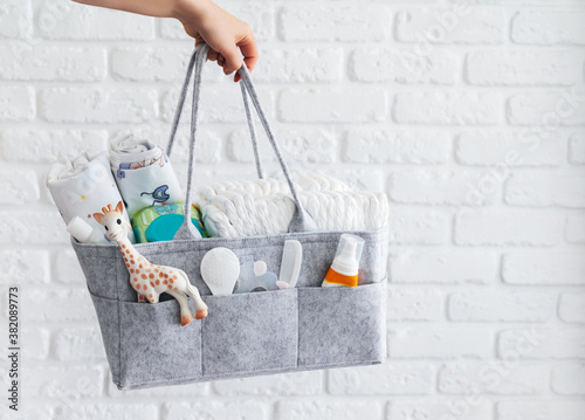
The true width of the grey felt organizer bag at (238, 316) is 38.0 centimeters.
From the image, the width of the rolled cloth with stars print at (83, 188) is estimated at 7.8 centimeters.
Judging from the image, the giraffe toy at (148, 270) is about 18.0 centimeters long.
